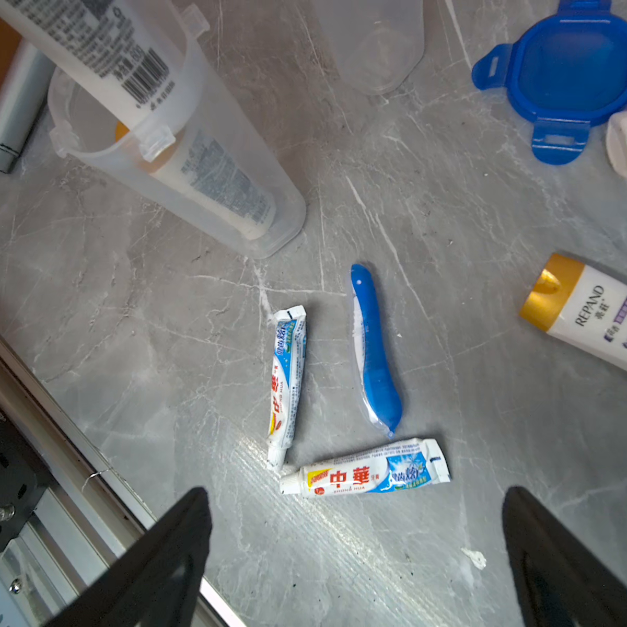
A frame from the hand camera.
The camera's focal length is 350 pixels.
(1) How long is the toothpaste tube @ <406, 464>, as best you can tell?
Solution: 10.8 cm
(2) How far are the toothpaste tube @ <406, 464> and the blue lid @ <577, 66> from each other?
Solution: 27.5 cm
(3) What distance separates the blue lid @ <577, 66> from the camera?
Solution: 24.3 cm
